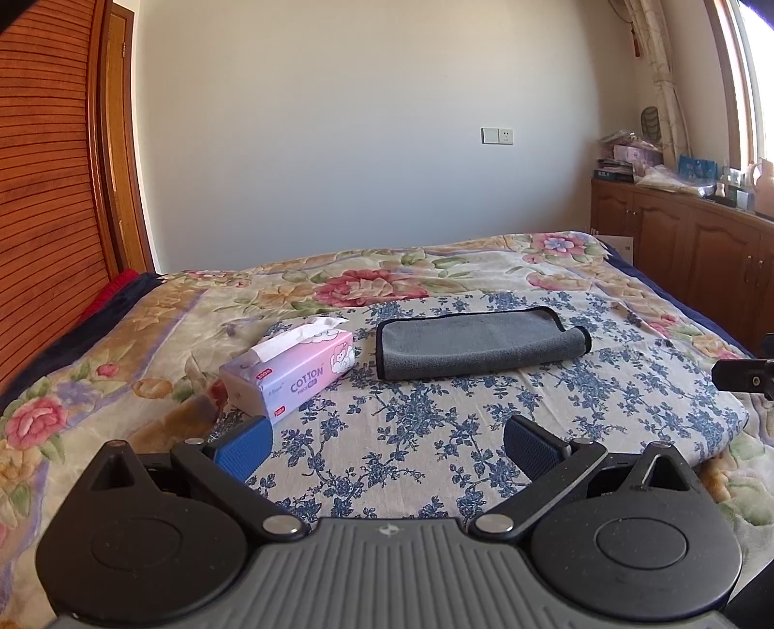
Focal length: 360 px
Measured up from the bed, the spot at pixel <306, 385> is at 1 inch.
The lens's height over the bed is 9 inches.
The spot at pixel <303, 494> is 0 inches above the bed.
